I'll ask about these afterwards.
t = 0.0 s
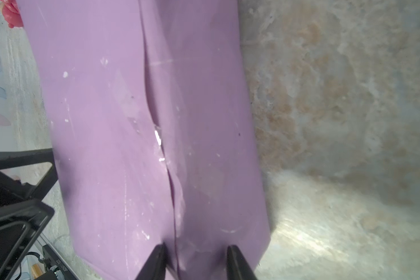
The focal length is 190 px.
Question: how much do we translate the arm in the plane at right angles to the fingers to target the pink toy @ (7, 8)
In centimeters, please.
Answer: left 28.1, up 13.3

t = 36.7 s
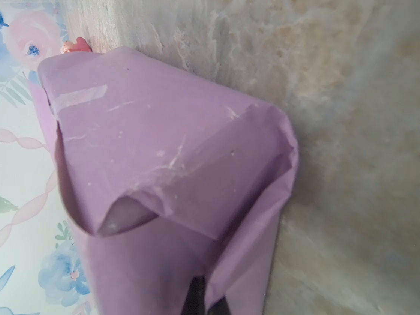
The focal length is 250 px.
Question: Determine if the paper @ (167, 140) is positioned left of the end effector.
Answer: yes

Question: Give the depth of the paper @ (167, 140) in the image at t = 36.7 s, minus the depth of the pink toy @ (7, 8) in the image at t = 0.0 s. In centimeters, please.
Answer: -20.8

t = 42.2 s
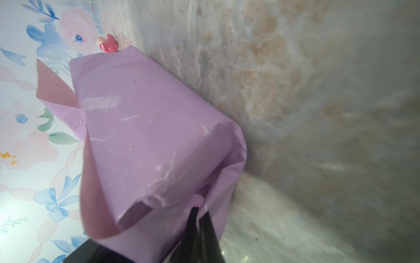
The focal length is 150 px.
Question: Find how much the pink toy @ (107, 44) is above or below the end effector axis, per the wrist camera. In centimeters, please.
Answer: up 10.3

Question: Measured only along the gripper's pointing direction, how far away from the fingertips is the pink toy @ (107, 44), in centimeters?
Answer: 33.5

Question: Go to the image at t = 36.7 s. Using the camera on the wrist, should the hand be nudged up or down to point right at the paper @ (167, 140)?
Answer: up

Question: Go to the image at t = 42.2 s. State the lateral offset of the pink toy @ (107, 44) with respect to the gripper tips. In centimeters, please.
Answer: left 21.0

